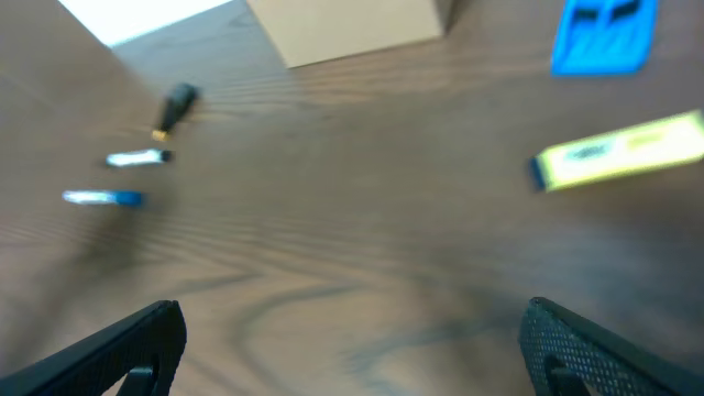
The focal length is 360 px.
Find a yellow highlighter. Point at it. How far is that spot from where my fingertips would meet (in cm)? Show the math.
Where the fingertips would meet: pixel (348, 327), depth ≈ 9.5 cm
Yellow highlighter: pixel (658, 144), depth ≈ 18.9 cm
Forward = object depth - fingertip depth = 18.9 - 9.5 = 9.4 cm
Right of the fingertips ≈ 16.6 cm
Down from the fingertips ≈ -6.3 cm
Distance = √(forward² + right² + down²) = √(9.4² + 16.6² + (-6.3)²) = 20.1 cm
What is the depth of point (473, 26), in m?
0.33
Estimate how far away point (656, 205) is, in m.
0.19
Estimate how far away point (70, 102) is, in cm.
74.2
